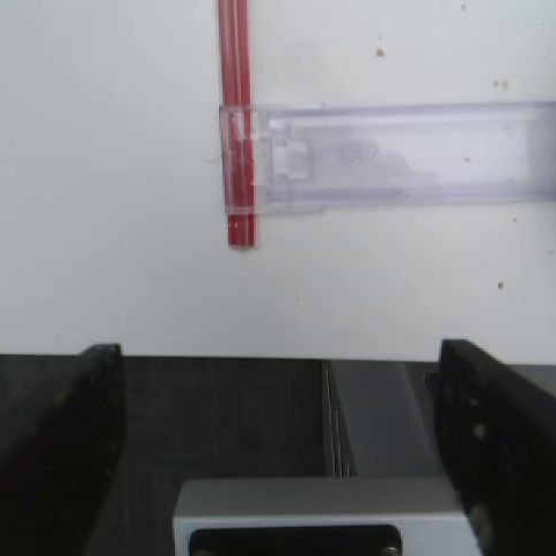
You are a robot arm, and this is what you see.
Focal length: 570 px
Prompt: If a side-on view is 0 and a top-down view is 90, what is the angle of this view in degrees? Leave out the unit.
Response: 70

